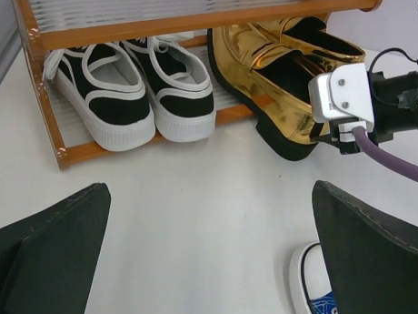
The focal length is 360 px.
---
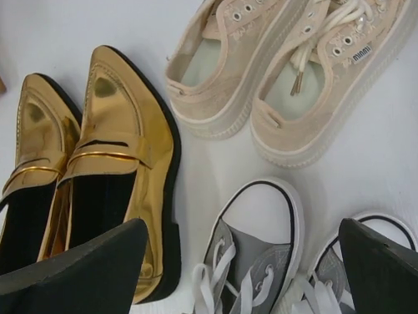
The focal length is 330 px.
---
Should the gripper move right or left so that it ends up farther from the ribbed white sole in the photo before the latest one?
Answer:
right
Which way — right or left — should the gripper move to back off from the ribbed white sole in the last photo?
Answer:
left
